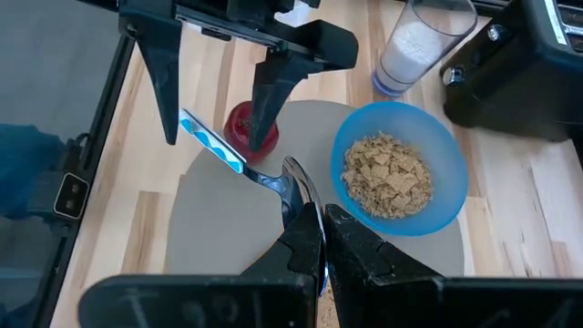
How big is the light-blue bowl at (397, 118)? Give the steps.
True size ~ 17.2 cm
Edges: (331, 169), (466, 169)
Apparent size = 466 - 331 = 135 px
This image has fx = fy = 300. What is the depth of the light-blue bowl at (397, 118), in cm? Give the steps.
Depth = focal length * true size / apparent size = 300 * 17.2 / 135 = 38.2 cm
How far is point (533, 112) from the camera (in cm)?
42.3
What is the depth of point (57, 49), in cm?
133.1
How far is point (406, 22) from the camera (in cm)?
36.3
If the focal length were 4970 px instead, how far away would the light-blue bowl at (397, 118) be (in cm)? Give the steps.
Depth = focal length * true size / apparent size = 4970 * 17.2 / 135 = 633.2 cm
